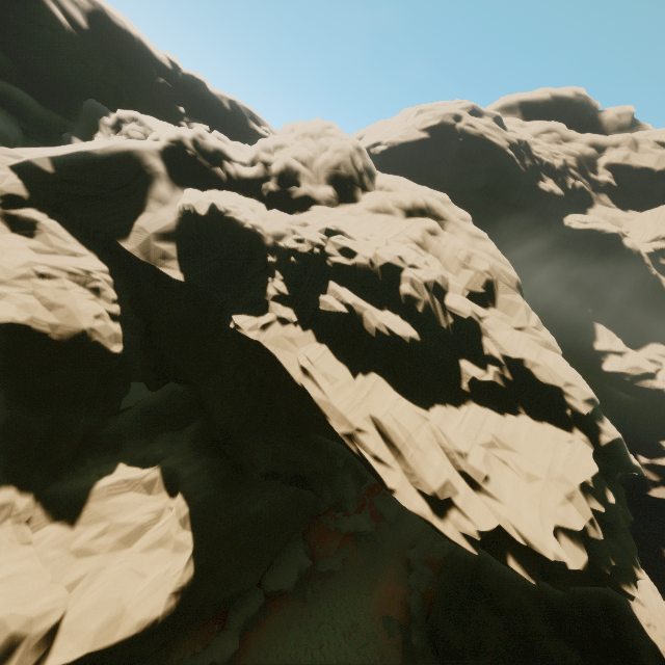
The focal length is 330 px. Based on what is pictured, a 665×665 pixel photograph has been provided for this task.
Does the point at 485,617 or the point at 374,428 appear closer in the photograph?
the point at 374,428

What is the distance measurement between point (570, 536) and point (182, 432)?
18.4 m

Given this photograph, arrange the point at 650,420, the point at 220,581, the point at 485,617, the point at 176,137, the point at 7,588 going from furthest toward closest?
the point at 650,420 → the point at 176,137 → the point at 485,617 → the point at 220,581 → the point at 7,588

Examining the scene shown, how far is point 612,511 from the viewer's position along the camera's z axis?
558 inches

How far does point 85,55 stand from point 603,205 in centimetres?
8260

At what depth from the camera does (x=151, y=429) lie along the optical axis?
17.9m

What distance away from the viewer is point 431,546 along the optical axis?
30.3 m

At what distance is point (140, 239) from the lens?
1964 cm

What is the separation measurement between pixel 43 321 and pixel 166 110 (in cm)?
3987

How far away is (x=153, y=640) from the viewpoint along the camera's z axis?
45.9 feet

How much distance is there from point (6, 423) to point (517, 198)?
70847 mm

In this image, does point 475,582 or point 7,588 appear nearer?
point 7,588

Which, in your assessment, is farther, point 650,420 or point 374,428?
point 650,420

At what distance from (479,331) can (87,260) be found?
21398mm

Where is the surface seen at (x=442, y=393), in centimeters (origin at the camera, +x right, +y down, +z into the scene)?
(532, 295, 1614)

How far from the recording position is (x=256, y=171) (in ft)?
84.1

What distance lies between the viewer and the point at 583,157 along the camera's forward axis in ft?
224

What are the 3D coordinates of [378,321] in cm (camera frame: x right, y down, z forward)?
(233, -55, 1678)

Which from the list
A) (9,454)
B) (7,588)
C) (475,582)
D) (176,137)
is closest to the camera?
(7,588)

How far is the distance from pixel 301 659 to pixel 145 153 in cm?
3184

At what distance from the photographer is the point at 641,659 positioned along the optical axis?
18328 millimetres

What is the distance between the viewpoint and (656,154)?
64.6m

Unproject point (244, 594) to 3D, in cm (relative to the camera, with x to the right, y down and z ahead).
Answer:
(-445, 1330, 1686)
